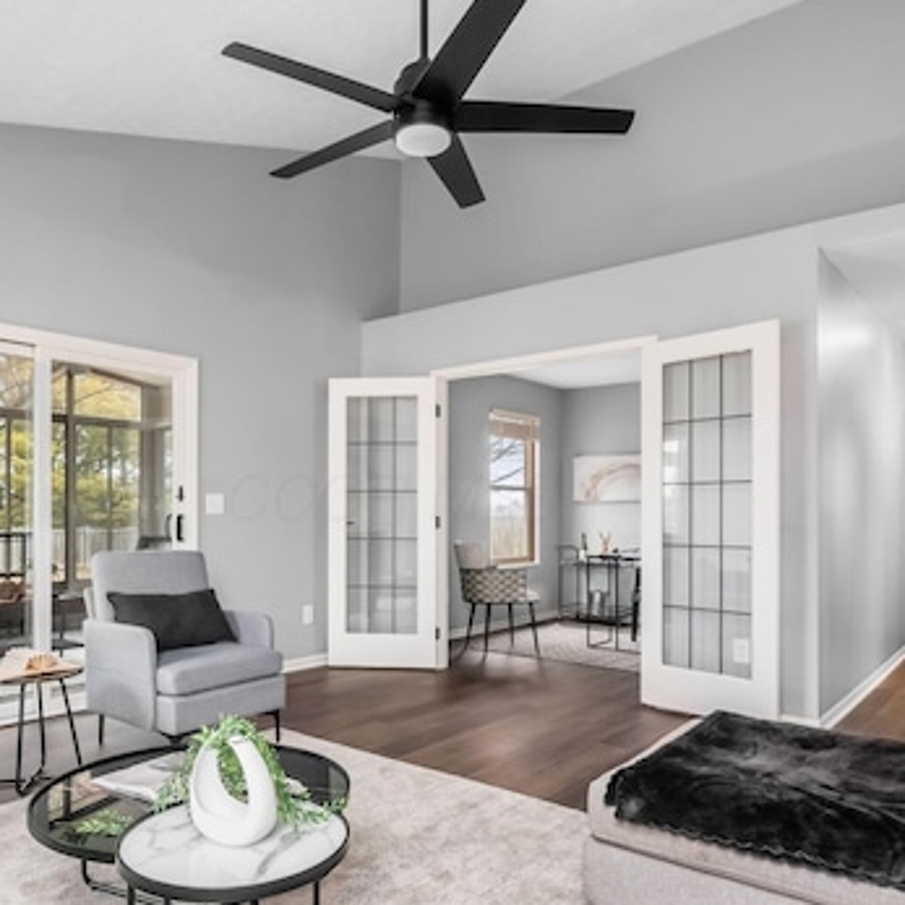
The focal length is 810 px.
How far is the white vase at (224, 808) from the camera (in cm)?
179.5
